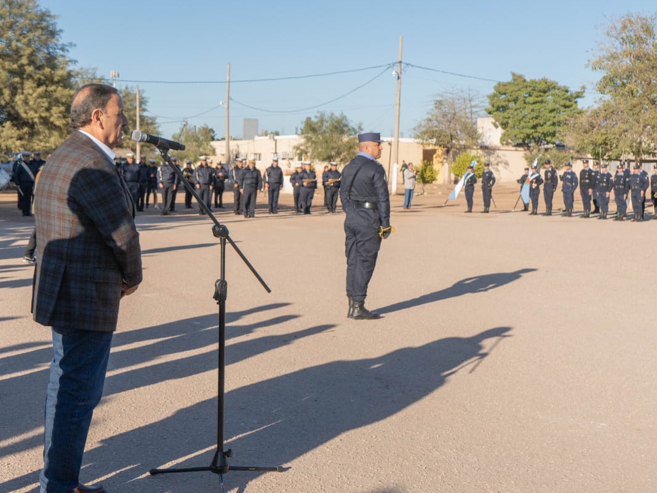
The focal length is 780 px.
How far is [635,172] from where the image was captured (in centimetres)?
2638

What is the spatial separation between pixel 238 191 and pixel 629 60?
21780mm

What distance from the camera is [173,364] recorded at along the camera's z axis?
6.27m

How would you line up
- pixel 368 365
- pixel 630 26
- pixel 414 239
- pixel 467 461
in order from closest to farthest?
pixel 467 461 → pixel 368 365 → pixel 414 239 → pixel 630 26

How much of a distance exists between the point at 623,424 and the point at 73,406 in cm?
355

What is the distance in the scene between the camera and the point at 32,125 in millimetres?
39379

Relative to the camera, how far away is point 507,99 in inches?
2726

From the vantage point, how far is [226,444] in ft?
14.9

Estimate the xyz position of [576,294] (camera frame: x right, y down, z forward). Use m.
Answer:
(3.20, 0.62, 10.33)

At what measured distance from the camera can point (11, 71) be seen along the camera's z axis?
3888 centimetres

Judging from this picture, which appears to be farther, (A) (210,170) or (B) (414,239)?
(A) (210,170)

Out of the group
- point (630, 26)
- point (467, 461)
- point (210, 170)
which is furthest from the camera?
point (630, 26)

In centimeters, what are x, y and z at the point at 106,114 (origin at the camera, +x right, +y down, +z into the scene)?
(-99, -59, 342)

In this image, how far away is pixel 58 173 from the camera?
10.8ft

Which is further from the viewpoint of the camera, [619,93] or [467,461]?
[619,93]

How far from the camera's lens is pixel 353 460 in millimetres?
4365

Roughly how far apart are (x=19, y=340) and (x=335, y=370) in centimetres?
290

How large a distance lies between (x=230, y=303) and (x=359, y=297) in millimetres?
1694

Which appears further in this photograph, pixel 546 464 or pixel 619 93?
pixel 619 93

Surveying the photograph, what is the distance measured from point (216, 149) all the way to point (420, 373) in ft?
233

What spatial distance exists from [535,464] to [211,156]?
67911 millimetres

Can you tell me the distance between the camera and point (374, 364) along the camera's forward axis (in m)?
6.50

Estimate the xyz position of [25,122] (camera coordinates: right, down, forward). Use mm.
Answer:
(-15805, -6491, 39475)
